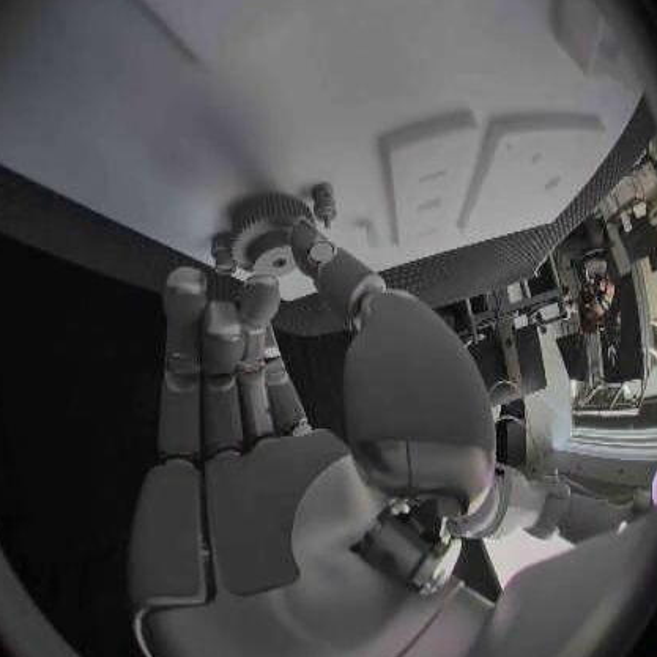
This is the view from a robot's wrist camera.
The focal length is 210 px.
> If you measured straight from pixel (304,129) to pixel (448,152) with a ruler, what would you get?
7.9 cm
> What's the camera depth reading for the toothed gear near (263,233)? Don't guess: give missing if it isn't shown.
12.0 cm
